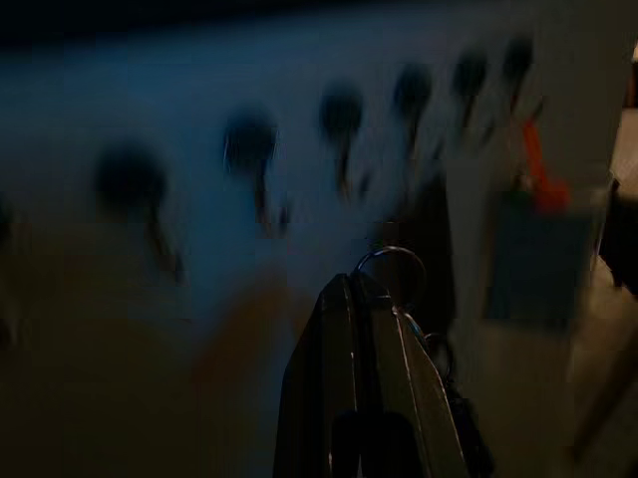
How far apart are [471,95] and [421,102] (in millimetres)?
45

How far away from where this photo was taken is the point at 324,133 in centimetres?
15.2

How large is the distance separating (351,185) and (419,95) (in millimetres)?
58

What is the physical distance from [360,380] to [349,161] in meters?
0.109

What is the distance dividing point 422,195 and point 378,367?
5.94 inches

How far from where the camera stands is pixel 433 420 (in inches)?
2.60

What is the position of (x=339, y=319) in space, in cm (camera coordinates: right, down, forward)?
(0.4, 1.7, 8.6)

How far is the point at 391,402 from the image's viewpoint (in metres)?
0.067

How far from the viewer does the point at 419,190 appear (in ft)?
0.676

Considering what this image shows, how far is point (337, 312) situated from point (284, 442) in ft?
0.096

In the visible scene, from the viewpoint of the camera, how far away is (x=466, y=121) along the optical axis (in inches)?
8.63

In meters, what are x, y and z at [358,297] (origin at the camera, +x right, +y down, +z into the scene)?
(0.009, 0.014, 0.093)

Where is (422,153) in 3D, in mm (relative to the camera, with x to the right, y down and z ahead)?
(51, -43, 200)

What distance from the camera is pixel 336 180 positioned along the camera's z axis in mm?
162

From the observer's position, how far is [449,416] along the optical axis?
0.220 feet

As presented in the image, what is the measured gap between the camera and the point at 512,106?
0.809 ft

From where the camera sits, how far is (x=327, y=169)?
0.157m
